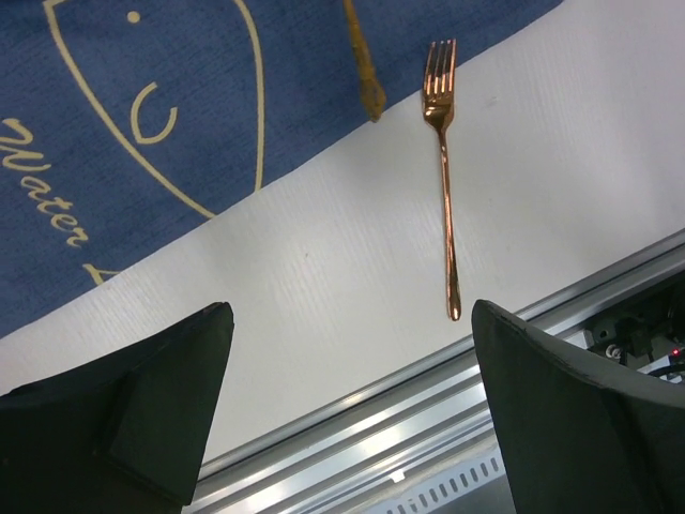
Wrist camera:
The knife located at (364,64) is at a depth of 28.7 centimetres.
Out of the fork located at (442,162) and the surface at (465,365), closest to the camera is the fork located at (442,162).
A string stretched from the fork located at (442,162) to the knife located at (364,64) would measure 9.1 centimetres.
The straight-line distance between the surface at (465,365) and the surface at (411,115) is 21.8 centimetres.
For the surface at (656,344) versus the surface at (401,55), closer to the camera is the surface at (401,55).
